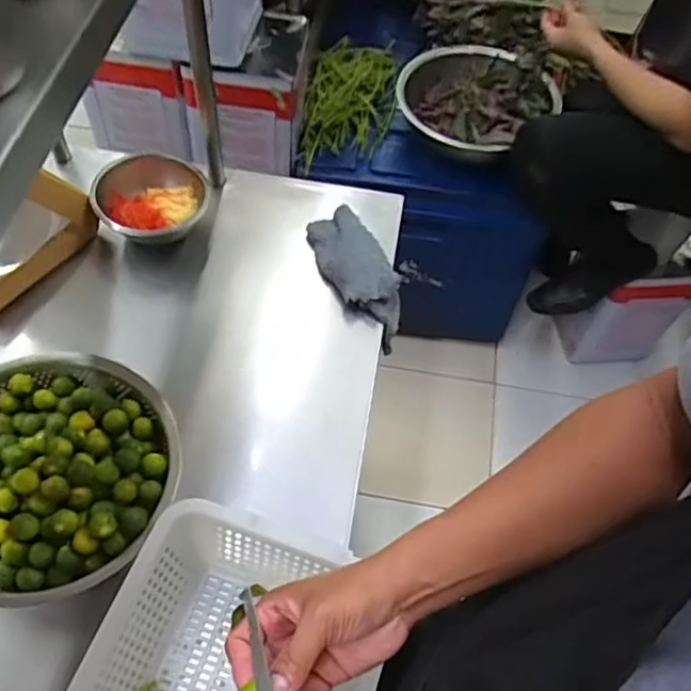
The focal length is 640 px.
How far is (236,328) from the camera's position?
0.883m

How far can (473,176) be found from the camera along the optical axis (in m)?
1.449

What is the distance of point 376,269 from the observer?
0.878 metres

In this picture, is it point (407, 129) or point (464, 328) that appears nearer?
point (407, 129)

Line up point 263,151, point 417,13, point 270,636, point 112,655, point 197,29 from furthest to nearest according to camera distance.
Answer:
point 417,13
point 263,151
point 197,29
point 112,655
point 270,636

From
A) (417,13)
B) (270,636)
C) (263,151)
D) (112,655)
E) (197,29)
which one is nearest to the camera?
(270,636)

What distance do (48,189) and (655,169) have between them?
1092 mm

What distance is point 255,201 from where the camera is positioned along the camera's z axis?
994 millimetres

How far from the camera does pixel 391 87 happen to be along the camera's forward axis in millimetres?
1633

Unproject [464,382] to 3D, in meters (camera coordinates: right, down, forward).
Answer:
(0.345, 0.117, 1.886)

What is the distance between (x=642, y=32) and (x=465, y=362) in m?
1.119

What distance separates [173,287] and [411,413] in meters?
1.130

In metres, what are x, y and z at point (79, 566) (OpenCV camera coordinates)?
(-0.258, 0.215, 0.583)

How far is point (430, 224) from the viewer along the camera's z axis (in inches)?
61.10

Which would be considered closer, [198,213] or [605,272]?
[198,213]

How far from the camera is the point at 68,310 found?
2.817ft

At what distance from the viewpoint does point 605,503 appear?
1.458 ft

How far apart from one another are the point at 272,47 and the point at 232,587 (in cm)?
122.6

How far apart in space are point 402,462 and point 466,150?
0.880 meters

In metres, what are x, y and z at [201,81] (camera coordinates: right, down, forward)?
(-0.189, -0.334, 0.867)

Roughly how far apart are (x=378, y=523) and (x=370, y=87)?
1.062 metres

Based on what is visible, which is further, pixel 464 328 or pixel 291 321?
pixel 464 328

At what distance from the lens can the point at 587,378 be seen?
192.9 centimetres
